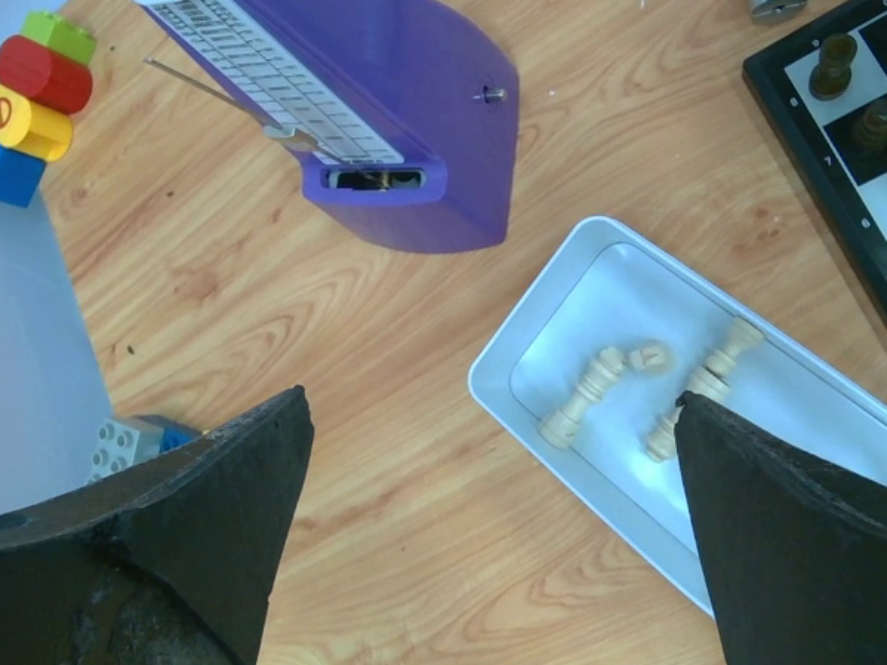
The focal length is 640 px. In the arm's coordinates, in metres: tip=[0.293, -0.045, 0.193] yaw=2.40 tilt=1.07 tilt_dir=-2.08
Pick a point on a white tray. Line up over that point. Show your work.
White tray: pixel (615, 293)
Going straight down, the gripper lands at: (632, 412)
Offset right in the image: about -0.007 m
Offset up in the image: about 0.059 m
Image right, in the arm's axes = (cos(yaw), sin(yaw)) = (cos(2.40), sin(2.40)) = (-0.737, 0.675)
Image up, in the arm's axes = (-sin(yaw), cos(yaw)) = (-0.675, -0.737)
Move = offset right * image right + offset up * image up = -0.007 * (-0.737, 0.675) + 0.059 * (-0.675, -0.737) = (-0.035, -0.048) m
Target = tip + move = (0.293, -0.045) + (-0.035, -0.048) = (0.258, -0.093) m
Length of the move = sqrt((-0.035)^2 + (-0.048)^2) = 0.059 m
Lined up before moving (within 0.02 m)? 0.059 >= 0.02, so no
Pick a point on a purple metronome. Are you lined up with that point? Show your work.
Purple metronome: pixel (367, 73)
Going straight down, the gripper lands at: (632, 412)
Offset right in the image: about -0.074 m
Offset up in the image: about 0.125 m
Image right, in the arm's axes = (cos(yaw), sin(yaw)) = (cos(2.40), sin(2.40)) = (-0.737, 0.675)
Image up, in the arm's axes = (-sin(yaw), cos(yaw)) = (-0.675, -0.737)
Move = offset right * image right + offset up * image up = -0.074 * (-0.737, 0.675) + 0.125 * (-0.675, -0.737) = (-0.030, -0.142) m
Target = tip + move = (0.293, -0.045) + (-0.030, -0.142) = (0.263, -0.187) m
Length of the move = sqrt((-0.030)^2 + (-0.142)^2) = 0.145 m
Lined up (within 0.02 m)? 0.145 >= 0.02, so no
